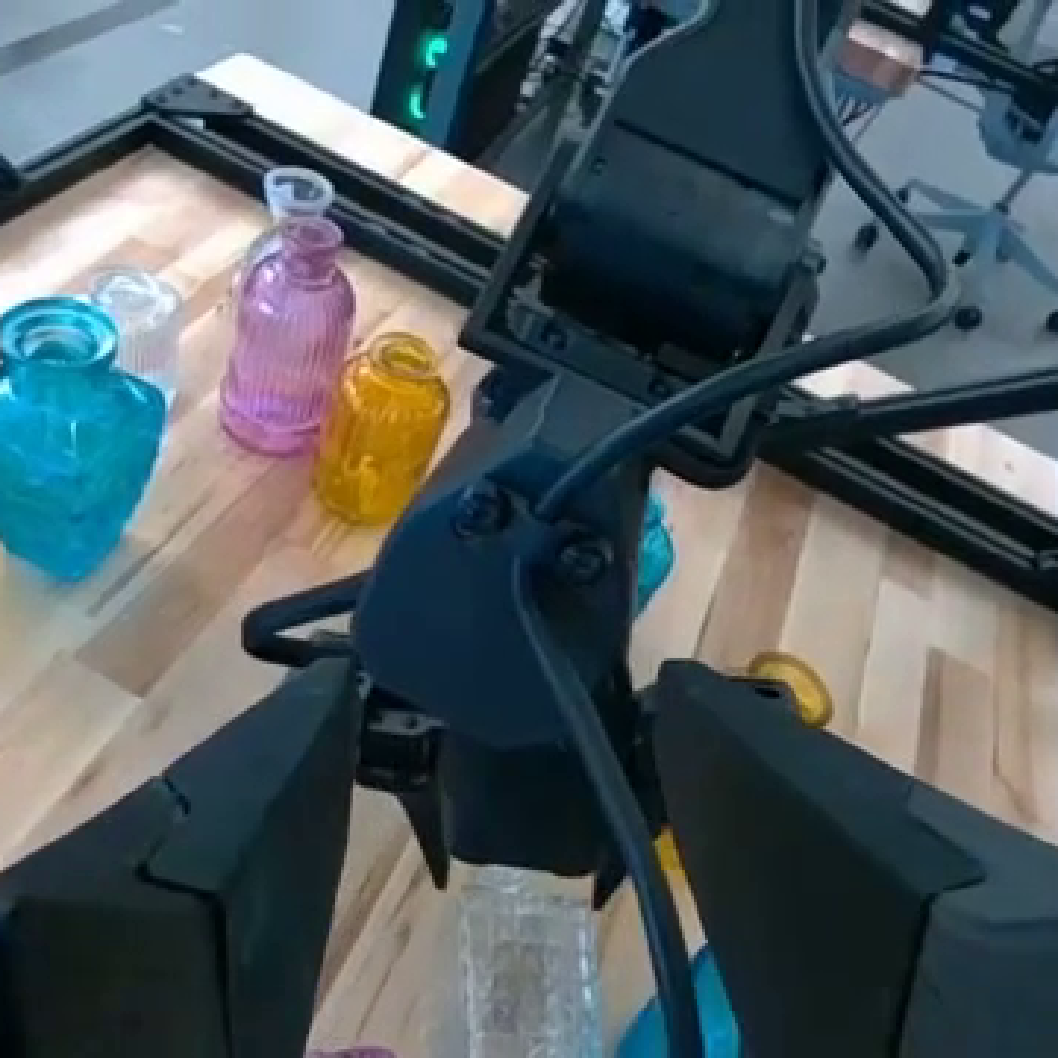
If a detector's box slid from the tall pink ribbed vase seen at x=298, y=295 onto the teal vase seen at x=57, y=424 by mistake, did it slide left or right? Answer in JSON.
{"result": "left"}
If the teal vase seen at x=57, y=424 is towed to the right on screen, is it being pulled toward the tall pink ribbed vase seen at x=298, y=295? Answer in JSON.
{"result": "yes"}
